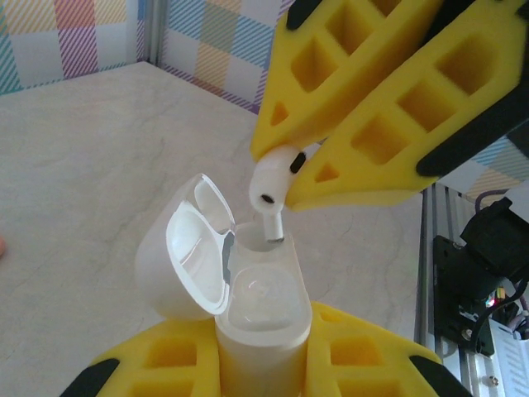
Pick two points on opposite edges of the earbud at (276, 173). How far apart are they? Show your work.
Real size ≈ 2.2 cm
Edges: (263, 223), (284, 146)
Apparent size = sqrt((284 - 263)^2 + (223 - 146)^2) = 80 px
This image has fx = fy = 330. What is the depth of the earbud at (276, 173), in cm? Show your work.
Distance = focal length * real size / apparent size = 330 * 2.2 / 80 = 9.1 cm
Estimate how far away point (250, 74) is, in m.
0.773
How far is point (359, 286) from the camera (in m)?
0.421
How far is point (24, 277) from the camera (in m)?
0.310
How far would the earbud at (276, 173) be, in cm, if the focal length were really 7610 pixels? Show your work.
Distance = focal length * real size / apparent size = 7610 * 2.2 / 80 = 209.3 cm
